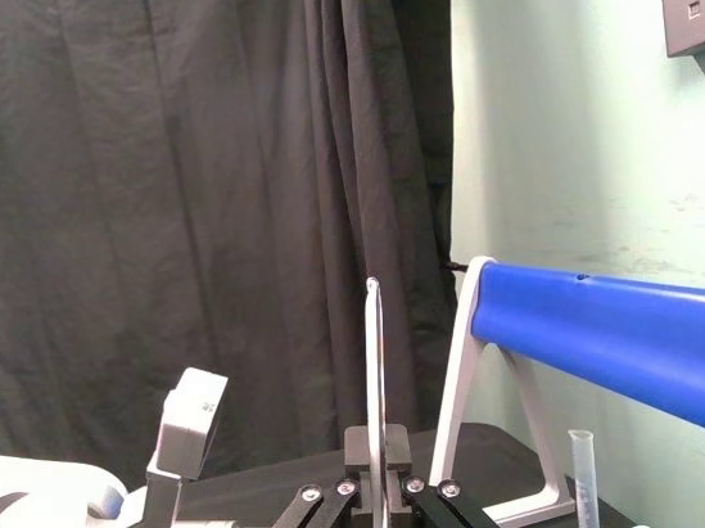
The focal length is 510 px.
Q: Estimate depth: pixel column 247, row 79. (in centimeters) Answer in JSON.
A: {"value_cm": 110.1}
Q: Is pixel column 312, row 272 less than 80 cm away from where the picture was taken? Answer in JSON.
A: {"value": false}
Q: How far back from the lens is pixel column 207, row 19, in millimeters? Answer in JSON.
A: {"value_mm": 1087}
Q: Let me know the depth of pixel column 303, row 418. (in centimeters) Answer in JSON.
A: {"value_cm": 109.6}
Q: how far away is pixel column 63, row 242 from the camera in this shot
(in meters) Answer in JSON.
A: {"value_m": 1.122}
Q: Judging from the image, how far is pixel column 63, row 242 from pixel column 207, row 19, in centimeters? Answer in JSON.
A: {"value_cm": 58.9}
